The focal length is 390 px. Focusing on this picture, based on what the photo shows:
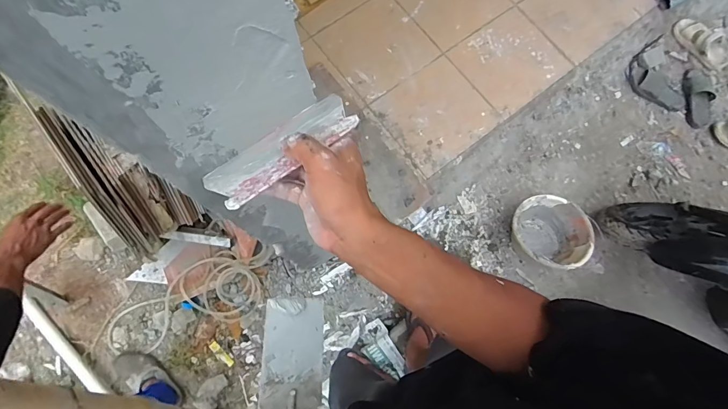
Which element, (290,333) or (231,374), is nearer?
(290,333)

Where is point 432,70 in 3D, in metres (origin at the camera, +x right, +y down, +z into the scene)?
(0.288, -0.561, 1.612)

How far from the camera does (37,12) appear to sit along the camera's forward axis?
203 mm

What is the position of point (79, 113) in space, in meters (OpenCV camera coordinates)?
(-0.197, -0.063, 0.267)

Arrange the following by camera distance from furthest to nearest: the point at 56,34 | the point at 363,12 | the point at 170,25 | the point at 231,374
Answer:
1. the point at 363,12
2. the point at 231,374
3. the point at 170,25
4. the point at 56,34

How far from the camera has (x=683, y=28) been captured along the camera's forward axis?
1746 millimetres

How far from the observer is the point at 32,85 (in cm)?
23.0

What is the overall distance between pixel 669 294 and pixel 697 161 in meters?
0.630

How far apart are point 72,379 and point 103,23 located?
5.486ft

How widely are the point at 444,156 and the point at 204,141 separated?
1.265 metres

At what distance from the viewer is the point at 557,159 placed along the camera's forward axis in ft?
5.584

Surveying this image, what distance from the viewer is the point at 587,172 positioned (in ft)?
5.572

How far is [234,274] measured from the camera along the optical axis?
1.557 metres

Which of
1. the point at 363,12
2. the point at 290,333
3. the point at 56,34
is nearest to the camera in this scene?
the point at 56,34

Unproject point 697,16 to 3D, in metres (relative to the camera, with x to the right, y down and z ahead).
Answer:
(1.550, -0.874, 1.795)

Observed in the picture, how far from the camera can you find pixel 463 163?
159.0 centimetres

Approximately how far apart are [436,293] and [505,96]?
146.0cm

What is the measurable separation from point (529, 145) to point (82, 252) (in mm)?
1885

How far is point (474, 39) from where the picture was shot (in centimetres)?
164.1

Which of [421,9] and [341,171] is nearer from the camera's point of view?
[341,171]

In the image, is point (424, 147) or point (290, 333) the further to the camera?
point (424, 147)

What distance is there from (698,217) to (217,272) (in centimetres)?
179.0

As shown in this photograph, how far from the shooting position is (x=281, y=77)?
0.378 metres
